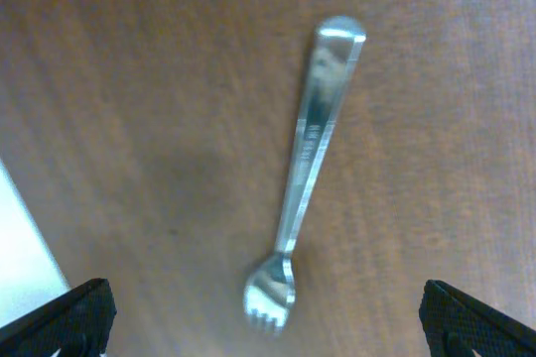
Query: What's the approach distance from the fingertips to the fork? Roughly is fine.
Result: 7cm
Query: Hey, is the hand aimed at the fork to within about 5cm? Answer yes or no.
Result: no
